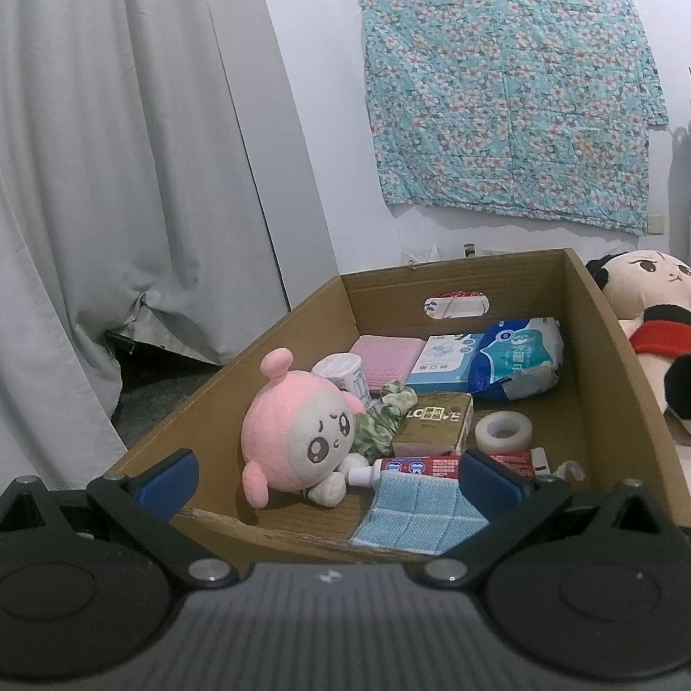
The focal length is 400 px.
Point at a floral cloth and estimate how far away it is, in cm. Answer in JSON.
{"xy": [513, 100], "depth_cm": 122.4}
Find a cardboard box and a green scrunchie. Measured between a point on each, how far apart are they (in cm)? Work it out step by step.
Cardboard box: pixel (626, 380), depth ≈ 18.1 cm
Green scrunchie: pixel (382, 417), depth ≈ 37.3 cm
Difference across the image ≈ 12.7 cm
Depth difference = 37.3 - 18.1 = 19.2 cm
Straight-line distance = √(difference across the image² + depth difference²) = √(12.7² + 19.2²) = 23.0 cm
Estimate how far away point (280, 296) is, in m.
1.580
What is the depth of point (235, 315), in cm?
146.5
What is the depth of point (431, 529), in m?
0.275
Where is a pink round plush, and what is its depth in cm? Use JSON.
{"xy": [299, 428], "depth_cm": 31.8}
